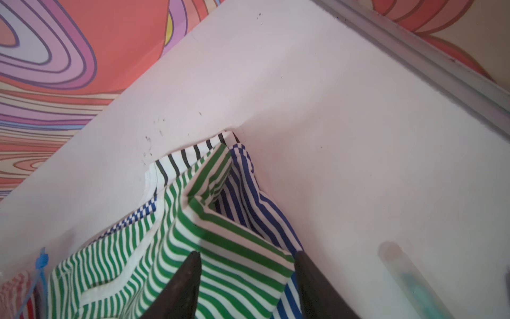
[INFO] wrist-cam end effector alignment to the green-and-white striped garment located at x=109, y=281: left: 0.17 m and down: 0.13 m
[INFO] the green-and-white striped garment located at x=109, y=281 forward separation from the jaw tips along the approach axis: 0.07 m
